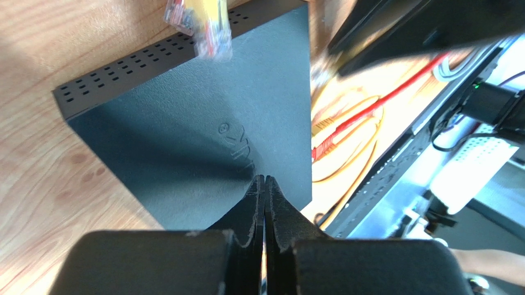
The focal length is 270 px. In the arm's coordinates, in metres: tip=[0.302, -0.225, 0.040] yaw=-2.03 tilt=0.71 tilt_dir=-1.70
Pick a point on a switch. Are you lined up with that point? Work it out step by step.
Switch: pixel (203, 123)
Spot straight below the gripper: (233, 155)
Error right in the image: about -0.028 m
Error up in the image: about 0.048 m
Image right, in the arm's axes = (cos(yaw), sin(yaw)) = (cos(-2.03), sin(-2.03)) = (-0.443, -0.896)
Image up, in the arm's axes = (-sin(yaw), cos(yaw)) = (0.896, -0.443)
Move = error right * image right + error up * image up = -0.028 * (-0.443, -0.896) + 0.048 * (0.896, -0.443) = (0.055, 0.004) m
New position = tip + move = (0.302, -0.225) + (0.055, 0.004) = (0.357, -0.221) m
Distance to move = sqrt(0.055^2 + 0.004^2) = 0.055 m
Lined up (within 0.02 m)? 0.055 >= 0.02, so no
